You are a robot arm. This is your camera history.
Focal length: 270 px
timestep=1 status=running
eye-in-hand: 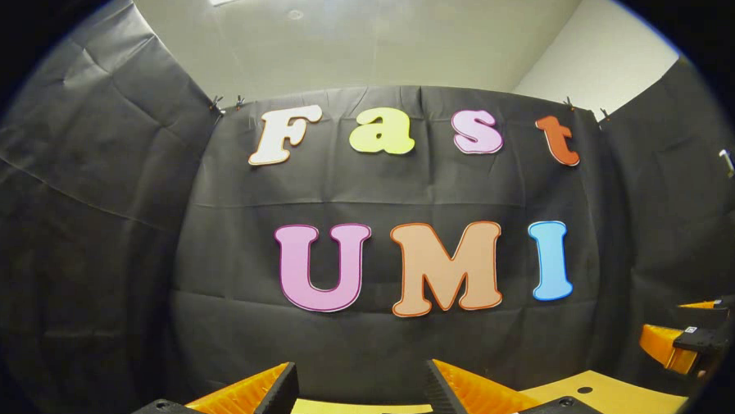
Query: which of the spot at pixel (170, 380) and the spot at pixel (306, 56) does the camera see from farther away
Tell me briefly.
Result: The spot at pixel (306, 56) is the farther one.
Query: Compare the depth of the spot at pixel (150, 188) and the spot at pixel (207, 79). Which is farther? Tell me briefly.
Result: The spot at pixel (207, 79) sits farther back.
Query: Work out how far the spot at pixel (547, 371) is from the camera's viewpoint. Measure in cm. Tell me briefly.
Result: 54.9 cm.
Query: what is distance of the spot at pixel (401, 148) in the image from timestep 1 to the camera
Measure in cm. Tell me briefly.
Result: It's about 87.5 cm away.
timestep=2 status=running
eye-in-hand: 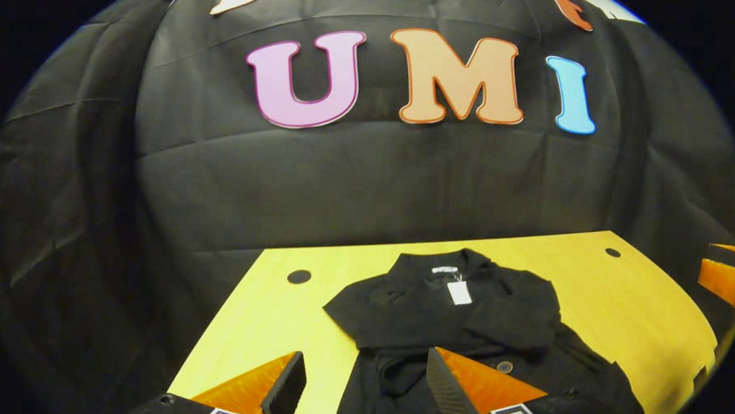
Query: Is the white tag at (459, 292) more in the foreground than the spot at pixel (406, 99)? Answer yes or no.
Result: Yes
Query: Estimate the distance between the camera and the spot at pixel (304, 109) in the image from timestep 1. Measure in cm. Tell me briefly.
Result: Looks like 104.4 cm.
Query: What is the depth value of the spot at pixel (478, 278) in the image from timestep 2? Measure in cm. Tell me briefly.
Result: Maybe 43.6 cm.
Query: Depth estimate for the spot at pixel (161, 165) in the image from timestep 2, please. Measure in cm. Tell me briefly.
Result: Approximately 59.4 cm.
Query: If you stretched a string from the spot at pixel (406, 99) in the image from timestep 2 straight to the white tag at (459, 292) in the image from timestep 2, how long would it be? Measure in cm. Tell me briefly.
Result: Somewhere around 48.3 cm.
